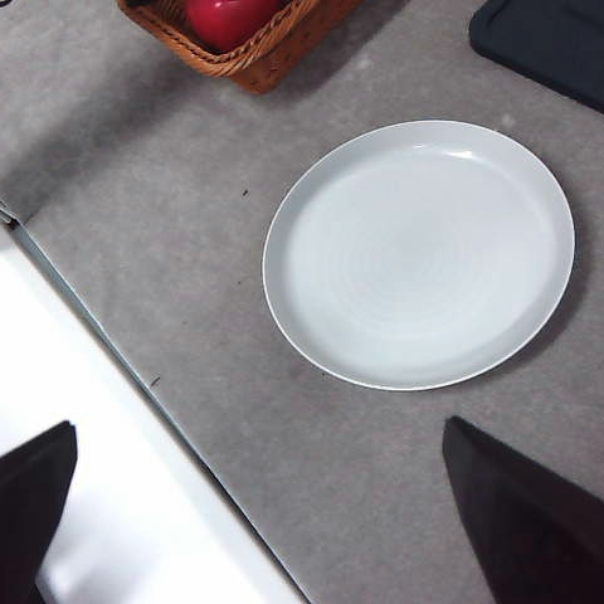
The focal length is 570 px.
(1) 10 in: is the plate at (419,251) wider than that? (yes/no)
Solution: no
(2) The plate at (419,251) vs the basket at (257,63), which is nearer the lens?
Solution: the plate
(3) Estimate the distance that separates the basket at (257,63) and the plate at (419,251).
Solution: about 7.6 in
